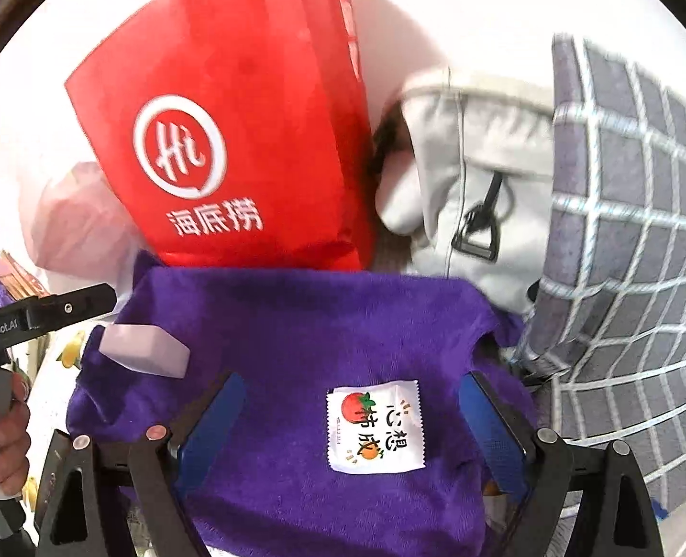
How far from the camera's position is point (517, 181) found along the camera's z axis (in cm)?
15.0

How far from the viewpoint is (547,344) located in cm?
13.3

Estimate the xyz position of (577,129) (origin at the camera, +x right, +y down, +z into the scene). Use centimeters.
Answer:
(10.0, -6.7, 8.5)

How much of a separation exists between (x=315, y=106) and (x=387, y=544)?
25.5 cm

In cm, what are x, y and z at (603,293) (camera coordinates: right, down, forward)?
(13.7, 0.6, 11.0)

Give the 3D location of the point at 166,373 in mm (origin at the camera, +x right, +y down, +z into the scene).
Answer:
(-153, 80, 213)

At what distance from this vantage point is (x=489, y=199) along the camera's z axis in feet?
0.555

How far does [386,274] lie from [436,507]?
165 mm

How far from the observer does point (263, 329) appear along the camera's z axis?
0.800 ft

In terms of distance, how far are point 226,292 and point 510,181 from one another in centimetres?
24.6

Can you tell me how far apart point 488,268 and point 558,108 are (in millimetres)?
120

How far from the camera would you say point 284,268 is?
243 mm

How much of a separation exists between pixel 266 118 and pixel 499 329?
19.1 cm

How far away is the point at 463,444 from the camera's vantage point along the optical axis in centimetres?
13.5

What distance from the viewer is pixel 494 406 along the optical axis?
7.6 cm

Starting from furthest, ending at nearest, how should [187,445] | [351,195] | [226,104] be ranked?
[351,195]
[226,104]
[187,445]

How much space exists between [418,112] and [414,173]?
0.166 feet

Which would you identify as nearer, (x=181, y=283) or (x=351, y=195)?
(x=351, y=195)

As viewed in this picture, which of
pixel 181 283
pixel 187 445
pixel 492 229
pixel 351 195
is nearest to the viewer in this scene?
pixel 187 445

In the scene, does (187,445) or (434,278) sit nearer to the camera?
(187,445)

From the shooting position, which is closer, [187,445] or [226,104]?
[187,445]

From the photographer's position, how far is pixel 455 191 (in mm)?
183

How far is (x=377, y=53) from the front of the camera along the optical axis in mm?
206
